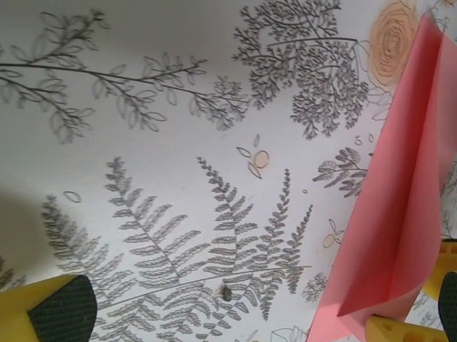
side offset from the jaws to the paper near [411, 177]: Right by 3.7 in.
